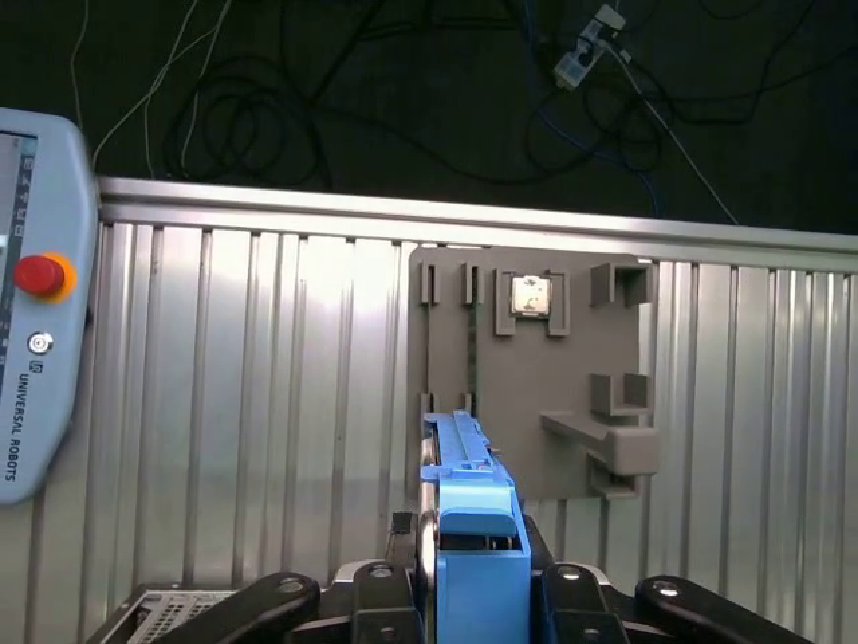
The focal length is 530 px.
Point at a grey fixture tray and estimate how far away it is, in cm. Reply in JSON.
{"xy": [523, 336], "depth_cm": 45.8}
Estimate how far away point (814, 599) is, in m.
0.491
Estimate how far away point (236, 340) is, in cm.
44.1
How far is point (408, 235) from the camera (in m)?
0.458
